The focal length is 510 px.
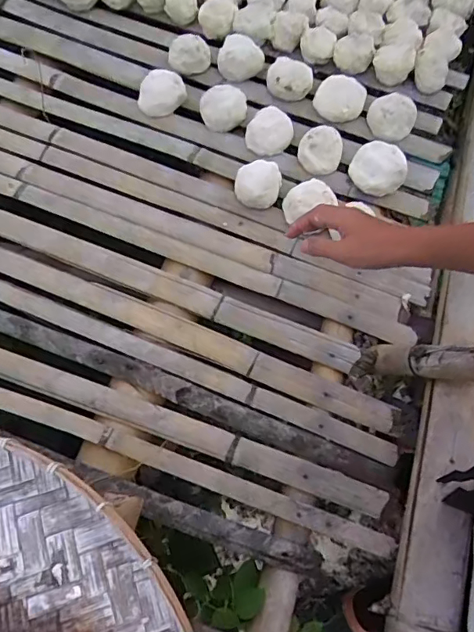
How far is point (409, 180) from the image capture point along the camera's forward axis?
32.55 inches

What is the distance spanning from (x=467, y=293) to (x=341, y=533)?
0.385 m

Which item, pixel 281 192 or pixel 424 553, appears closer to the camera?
pixel 424 553

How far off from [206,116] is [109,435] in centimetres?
54.7

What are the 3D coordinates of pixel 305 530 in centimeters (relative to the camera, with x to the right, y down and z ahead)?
(9.1, 28.6, 67.9)

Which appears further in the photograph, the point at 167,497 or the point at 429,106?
the point at 429,106

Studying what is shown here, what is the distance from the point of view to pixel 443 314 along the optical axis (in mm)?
748

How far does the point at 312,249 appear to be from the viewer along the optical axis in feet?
1.999

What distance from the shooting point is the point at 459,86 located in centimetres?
88.8

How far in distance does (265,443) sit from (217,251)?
0.305 meters

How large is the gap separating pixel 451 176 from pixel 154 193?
48.6cm

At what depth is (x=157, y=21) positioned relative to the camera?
3.155 feet

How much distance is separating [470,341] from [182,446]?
1.406ft

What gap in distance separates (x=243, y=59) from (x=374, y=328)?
523 millimetres

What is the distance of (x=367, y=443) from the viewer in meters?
0.712

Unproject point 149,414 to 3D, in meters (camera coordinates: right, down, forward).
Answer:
(-0.124, 0.139, 0.721)

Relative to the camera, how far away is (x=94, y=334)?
760 mm

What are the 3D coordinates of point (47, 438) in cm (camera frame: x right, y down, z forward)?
(-26.3, 17.0, 70.8)

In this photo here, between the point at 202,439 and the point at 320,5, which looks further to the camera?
the point at 320,5

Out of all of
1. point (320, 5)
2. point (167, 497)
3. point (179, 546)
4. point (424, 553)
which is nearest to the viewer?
point (424, 553)

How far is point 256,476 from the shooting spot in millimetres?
691

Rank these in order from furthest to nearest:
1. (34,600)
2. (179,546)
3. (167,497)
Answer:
(179,546) → (167,497) → (34,600)

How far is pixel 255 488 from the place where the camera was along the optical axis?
68.4 cm
